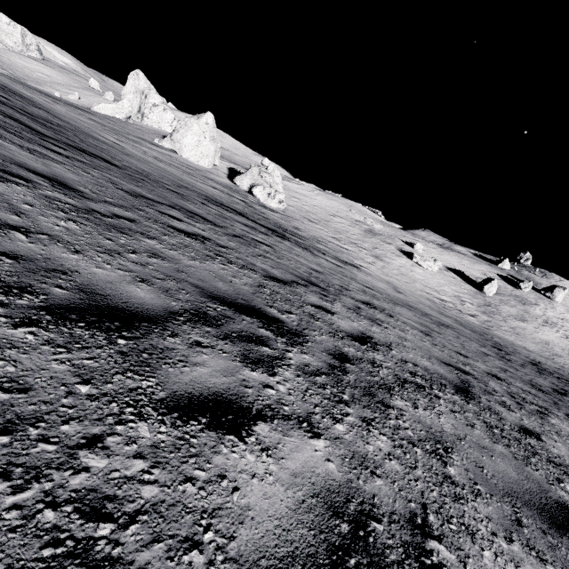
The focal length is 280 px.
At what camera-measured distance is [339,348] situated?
4.13m

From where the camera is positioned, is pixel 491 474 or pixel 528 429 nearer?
pixel 491 474

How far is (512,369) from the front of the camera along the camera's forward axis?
1119 cm

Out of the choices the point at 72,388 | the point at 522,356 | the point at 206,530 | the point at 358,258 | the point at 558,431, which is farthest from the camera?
the point at 358,258

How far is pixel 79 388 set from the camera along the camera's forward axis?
1539 millimetres

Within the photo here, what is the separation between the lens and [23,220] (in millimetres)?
2932

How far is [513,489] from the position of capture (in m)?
2.88

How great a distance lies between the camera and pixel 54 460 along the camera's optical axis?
3.88 ft

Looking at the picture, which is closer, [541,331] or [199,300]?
[199,300]

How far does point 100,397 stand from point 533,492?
425 cm

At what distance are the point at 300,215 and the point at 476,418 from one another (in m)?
27.2

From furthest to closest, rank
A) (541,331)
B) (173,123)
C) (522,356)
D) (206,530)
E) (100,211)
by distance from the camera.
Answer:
(173,123), (541,331), (522,356), (100,211), (206,530)

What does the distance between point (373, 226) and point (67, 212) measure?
44.9 meters

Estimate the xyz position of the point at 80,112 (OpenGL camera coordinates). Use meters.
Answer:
(-16.16, 13.62, -22.53)

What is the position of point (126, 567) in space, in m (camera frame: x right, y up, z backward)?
(-0.56, -1.00, -1.00)

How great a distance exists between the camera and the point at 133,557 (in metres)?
1.04

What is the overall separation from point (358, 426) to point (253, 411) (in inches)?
42.2

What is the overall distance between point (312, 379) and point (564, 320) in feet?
169

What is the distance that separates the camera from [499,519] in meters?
2.32

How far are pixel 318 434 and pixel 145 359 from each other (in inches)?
54.8

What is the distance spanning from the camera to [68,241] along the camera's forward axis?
303 centimetres

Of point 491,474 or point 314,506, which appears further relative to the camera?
point 491,474

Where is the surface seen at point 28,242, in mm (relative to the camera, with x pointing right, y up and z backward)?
(-2356, 388, -2613)
